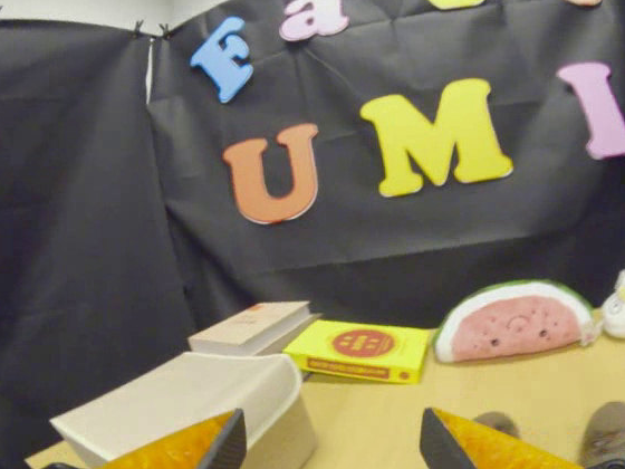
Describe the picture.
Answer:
A gripper's two fingers reach over a light wooden surface holding thick book-like objects, a bright yellow box and plush toys, with colorful letters on a black sheet behind.
How far into the scene is the wooden table @ (602, 392), counting from the camera (inches)? Roughly is fine. Reply in plain English.
Answer:
From the viewpoint of this photo, the wooden table @ (602, 392) is 13 inches away.
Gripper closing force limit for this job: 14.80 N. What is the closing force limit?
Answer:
The closing force limit is 14.80 N.
how far is point (124, 194) from the wooden table @ (602, 392) in real life
Report lengths in inches. Roughly is fine. Reply in plain English.
Answer:
A straight line from the wooden table @ (602, 392) to point (124, 194) would be 55 inches long.
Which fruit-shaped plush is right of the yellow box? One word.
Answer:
Watermelon
What's the range from the camera to point (130, 109) (inches)? Roughly is fine. Reply in plain English.
Answer:
From where the picture was taken, point (130, 109) is about 47 inches away.
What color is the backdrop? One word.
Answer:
Black
Of point (124, 194) and point (445, 223), which sits deeper in the scene? Reply in plain English.
Answer:
From the camera's viewpoint, the farther of point (124, 194) and point (445, 223) is point (124, 194).
